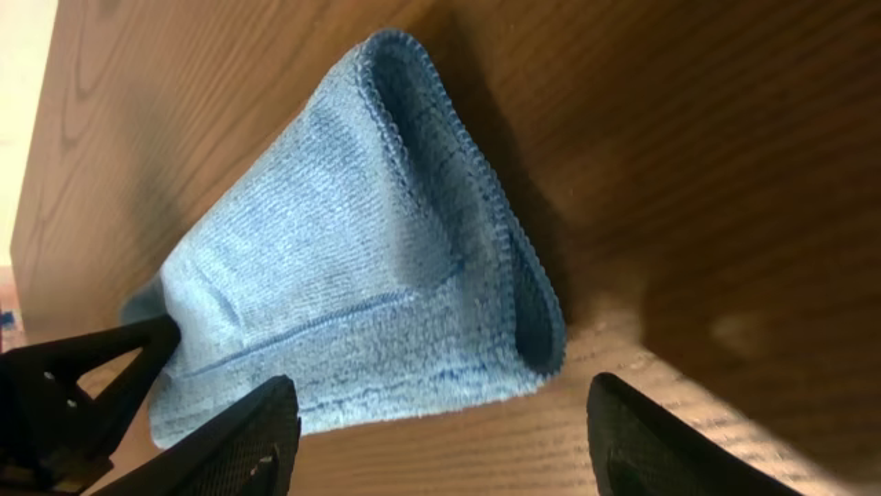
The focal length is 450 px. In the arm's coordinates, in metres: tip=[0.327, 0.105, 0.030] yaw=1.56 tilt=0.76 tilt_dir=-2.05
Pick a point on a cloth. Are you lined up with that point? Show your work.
Cloth: at (353, 280)
Spot straight below the gripper: (491, 379)
Gap right in the image ≈ -0.062 m
Gap up in the image ≈ 0.016 m
Image right, in the arm's axes = (cos(yaw), sin(yaw)) = (cos(1.56), sin(1.56)) = (0.011, 1.000)
Image up, in the arm's axes = (-sin(yaw), cos(yaw)) = (-1.000, 0.011)
Move = gap right × image right + gap up × image up = -0.062 × (0.011, 1.000) + 0.016 × (-1.000, 0.011) = (-0.017, -0.062) m
New position = tip + move = (0.327, 0.105) + (-0.017, -0.062) = (0.310, 0.043) m
Distance to move = √((-0.017)² + (-0.062)²) = 0.064 m
Lined up (within 0.02 m)? 0.064 ≥ 0.02, so no
